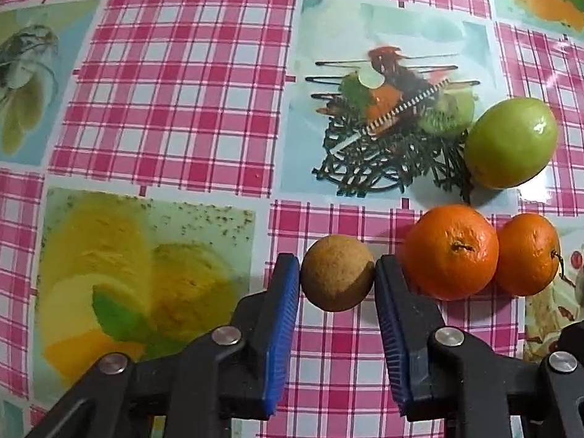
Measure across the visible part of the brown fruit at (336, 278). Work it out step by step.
True span: about 2.7 cm
Opposite edges: (333, 312), (341, 234)
Apparent span = sqrt((341 - 333)^2 + (312 - 234)^2) = 78 px
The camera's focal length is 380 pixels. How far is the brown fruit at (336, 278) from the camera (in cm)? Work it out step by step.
Depth = focal length * true span / apparent span = 380 * 2.7 / 78 = 13.2 cm
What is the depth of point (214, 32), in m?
0.194
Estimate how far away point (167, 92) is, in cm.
18.1
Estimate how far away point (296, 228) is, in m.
0.167
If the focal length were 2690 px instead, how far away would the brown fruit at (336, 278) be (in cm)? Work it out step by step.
Depth = focal length * true span / apparent span = 2690 * 2.7 / 78 = 93.1 cm
